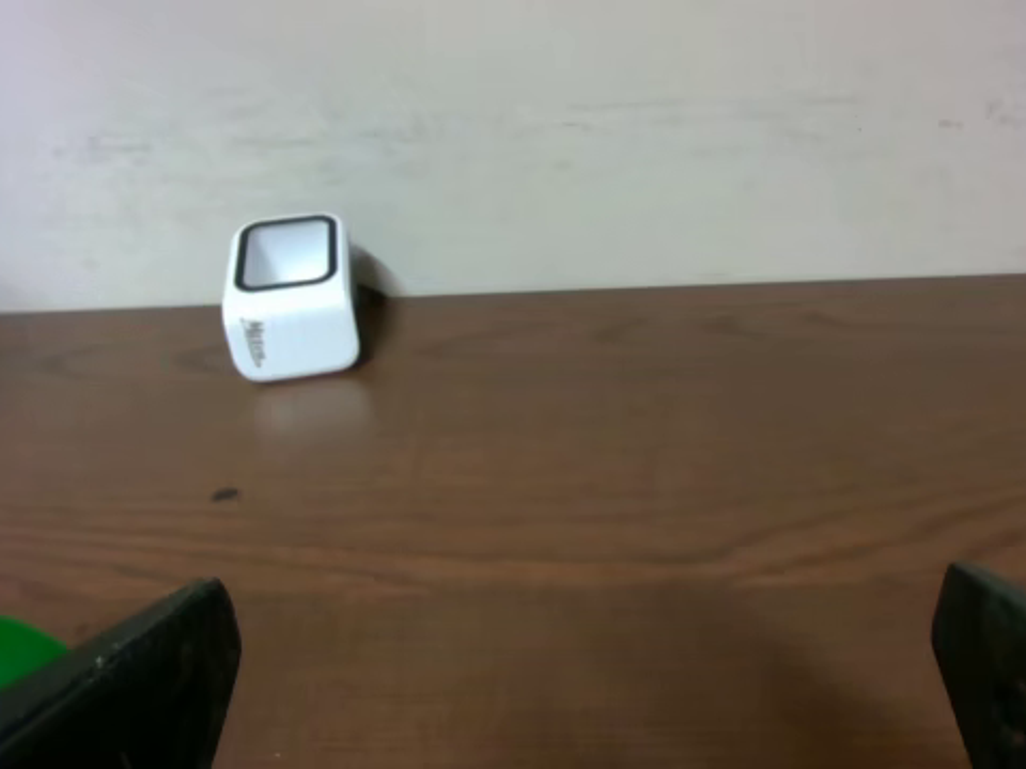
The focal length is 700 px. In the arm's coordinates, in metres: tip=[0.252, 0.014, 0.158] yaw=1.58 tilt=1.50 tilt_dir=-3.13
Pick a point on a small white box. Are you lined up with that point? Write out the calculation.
Small white box: pixel (291, 289)
Going straight down, the gripper lands: below the picture
Offset right in the picture ≈ -0.200 m
Offset up in the picture ≈ 0.378 m
Picture right, in the arm's axes = (cos(yaw), sin(yaw)) = (cos(1.58), sin(1.58)) = (-0.009, 1.000)
Picture up, in the arm's axes = (-sin(yaw), cos(yaw)) = (-1.000, -0.009)
Move = offset right · picture right + offset up · picture up = -0.200 · (-0.009, 1.000) + 0.378 · (-1.000, -0.009) = (-0.376, -0.203) m
New position = tip + move = (0.252, 0.014) + (-0.376, -0.203) = (-0.124, -0.189) m
Distance to move = √((-0.376)² + (-0.203)²) = 0.427 m
Lined up (within 0.02 m)? 0.427 ≥ 0.02, so no
